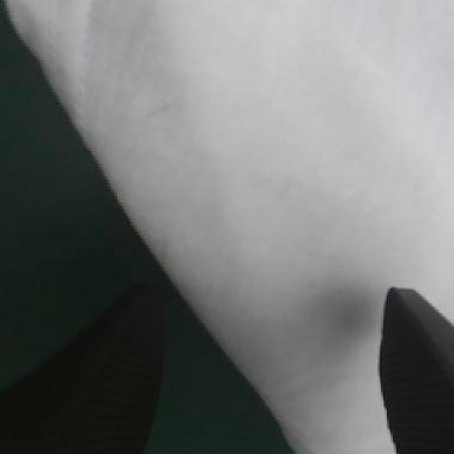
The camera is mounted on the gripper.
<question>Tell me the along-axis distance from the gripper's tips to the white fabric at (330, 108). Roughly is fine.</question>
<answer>~2 centimetres</answer>
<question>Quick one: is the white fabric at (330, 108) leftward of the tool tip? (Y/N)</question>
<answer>N</answer>
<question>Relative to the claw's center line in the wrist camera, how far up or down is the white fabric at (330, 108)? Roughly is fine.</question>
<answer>up: 4 centimetres</answer>
